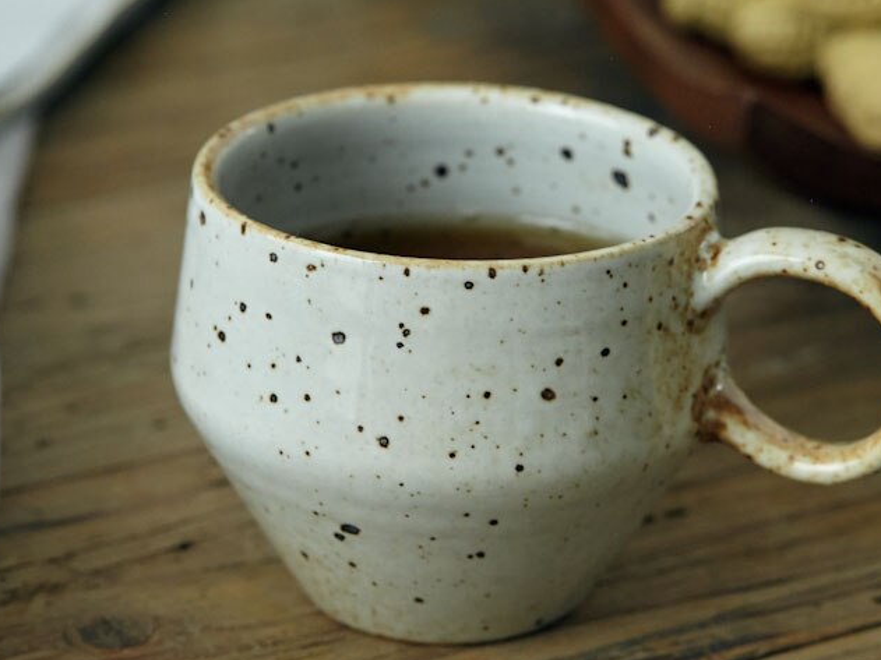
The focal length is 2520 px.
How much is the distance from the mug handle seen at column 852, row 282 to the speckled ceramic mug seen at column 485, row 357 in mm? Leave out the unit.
53
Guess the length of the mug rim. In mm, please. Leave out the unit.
77
